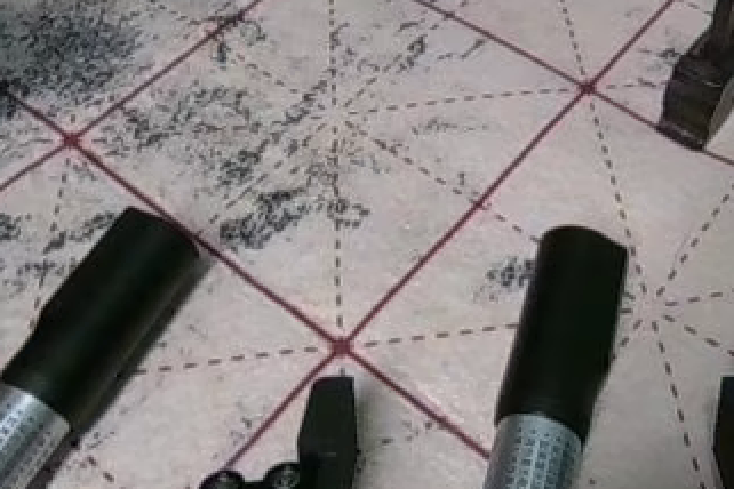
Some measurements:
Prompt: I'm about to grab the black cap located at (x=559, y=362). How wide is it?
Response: 1.9 cm

